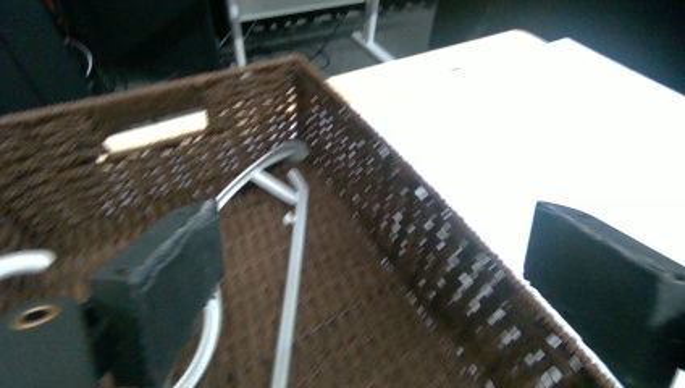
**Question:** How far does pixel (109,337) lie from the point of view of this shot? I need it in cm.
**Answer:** approximately 5.9 centimetres

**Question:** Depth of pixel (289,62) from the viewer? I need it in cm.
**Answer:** approximately 31.6 centimetres

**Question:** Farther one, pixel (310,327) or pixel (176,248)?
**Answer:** pixel (310,327)

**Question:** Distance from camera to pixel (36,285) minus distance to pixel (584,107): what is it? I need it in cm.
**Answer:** approximately -23.2 centimetres

